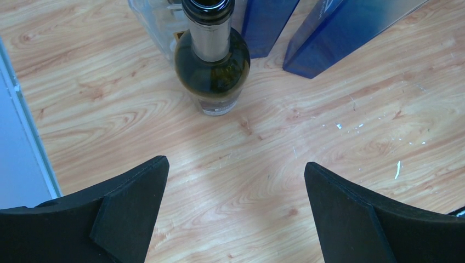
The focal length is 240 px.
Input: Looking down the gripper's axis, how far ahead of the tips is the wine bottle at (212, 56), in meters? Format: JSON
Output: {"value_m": 0.076}
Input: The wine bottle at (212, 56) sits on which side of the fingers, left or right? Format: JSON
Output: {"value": "left"}
